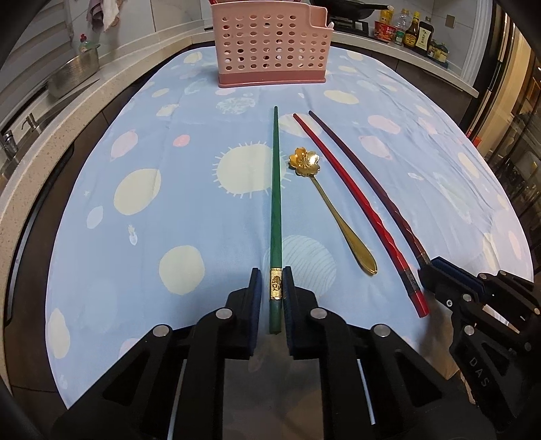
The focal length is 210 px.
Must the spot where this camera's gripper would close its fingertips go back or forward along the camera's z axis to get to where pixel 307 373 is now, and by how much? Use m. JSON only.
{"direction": "back", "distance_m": 0.037}

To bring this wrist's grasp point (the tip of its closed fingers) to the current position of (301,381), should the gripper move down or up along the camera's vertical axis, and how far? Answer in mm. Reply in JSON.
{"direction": "down", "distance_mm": 57}

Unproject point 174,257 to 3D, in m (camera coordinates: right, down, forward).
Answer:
(-0.066, 0.026, 0.131)

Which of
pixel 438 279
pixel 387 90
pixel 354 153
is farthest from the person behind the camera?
pixel 387 90

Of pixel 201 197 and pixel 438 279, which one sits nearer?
pixel 438 279

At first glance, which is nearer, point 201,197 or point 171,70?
point 201,197

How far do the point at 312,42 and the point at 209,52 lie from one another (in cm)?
31.2

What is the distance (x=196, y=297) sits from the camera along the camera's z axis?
11.7 centimetres

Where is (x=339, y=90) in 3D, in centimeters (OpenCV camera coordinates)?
(11.1, -21.0, 27.8)

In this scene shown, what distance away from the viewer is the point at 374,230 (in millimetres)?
144

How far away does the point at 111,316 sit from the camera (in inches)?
4.07

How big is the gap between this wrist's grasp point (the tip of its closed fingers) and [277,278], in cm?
0.8

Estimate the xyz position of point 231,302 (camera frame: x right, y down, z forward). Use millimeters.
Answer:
(-19, 38, 90)

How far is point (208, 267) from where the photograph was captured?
12.8cm

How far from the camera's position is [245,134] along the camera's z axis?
200 millimetres

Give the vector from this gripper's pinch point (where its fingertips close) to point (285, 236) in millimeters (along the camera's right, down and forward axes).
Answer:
(10, -24, 11)

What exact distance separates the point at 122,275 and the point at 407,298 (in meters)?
0.21

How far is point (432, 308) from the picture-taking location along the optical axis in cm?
10.8

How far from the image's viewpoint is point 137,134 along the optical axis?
0.680 feet

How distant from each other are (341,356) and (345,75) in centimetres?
45.1

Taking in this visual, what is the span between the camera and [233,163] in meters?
0.18

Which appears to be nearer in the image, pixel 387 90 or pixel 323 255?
pixel 323 255

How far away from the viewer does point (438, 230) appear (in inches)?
5.68

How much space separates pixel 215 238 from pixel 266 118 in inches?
5.98

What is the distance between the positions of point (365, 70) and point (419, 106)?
167 mm

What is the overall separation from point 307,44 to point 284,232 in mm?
292

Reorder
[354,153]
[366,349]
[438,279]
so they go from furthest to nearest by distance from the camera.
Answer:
[354,153] > [438,279] > [366,349]
